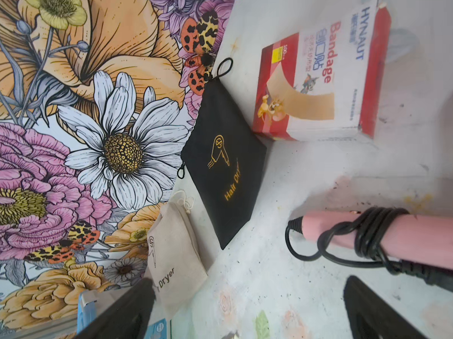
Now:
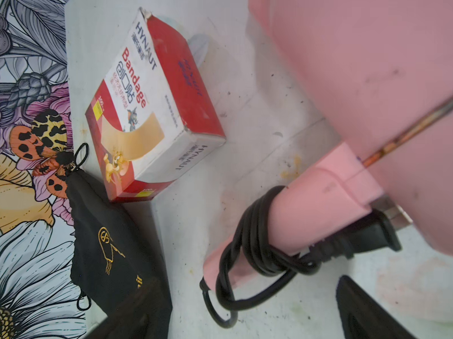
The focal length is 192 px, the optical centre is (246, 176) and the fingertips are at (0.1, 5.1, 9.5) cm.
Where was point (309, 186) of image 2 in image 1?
[440, 231]
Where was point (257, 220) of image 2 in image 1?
[380, 222]
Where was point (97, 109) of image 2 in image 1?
[277, 54]
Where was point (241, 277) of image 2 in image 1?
[333, 242]
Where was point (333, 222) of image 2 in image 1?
[438, 260]
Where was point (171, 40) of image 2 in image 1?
[384, 35]
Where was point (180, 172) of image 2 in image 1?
[315, 141]
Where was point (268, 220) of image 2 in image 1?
[388, 227]
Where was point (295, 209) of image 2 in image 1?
[415, 236]
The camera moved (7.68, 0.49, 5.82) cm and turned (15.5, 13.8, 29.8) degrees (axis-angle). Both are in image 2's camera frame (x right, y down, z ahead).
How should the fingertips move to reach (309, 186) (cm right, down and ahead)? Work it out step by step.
Match in image 1: (440, 231)
Lens distortion: small
With the camera's turn undone = (440, 231) rotated by (-15.5, -13.8, -29.8) degrees = (383, 191)
Parallax in x = 383 - 309 = 74 px
Pixels from centre = 383 - 246 = 137 px
Depth = (focal length * move right - pixels from centre * move ahead) / parallax = (192 * 7.68 - 137 * 5.82) / 74 = (1474.56 - 797.34) / 74 = 677.22 / 74 = 9.2 cm
Right of the camera = (x - centre x) * depth / focal length = (309 - 246) * 9.2 / 192 = 3.0 cm
Down from the camera = (y - centre y) * depth / focal length = (186 - 176) * 9.2 / 192 = 0.5 cm
From the fingertips = (right, down, depth) - fingertips = (3.0, 0.5, 9.2) - (0.1, 5.1, 9.5) = (2.9, -4.6, -0.3) cm
Is that point where the fingertips would close? no
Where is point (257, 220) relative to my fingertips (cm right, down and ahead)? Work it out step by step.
Match in image 1: (380, 222)
Lens distortion: small
With the camera's turn undone = (380, 222) rotated by (-15.5, -13.8, -29.8) degrees = (343, 210)
Parallax in x = 343 - 257 = 86 px
Pixels from centre = 343 - 246 = 97 px
Depth = (focal length * move right - pixels from centre * move ahead) / parallax = (192 * 7.68 - 97 * 5.82) / 86 = (1474.56 - 564.54) / 86 = 910.02 / 86 = 10.6 cm
Right of the camera ≈ 0.6 cm
Down from the camera ≈ 2.2 cm
From the fingertips = (right, down, depth) - fingertips = (0.6, 2.2, 10.6) - (0.1, 5.1, 9.5) = (0.5, -2.9, 1.1) cm
Is that point where the fingertips would close? no
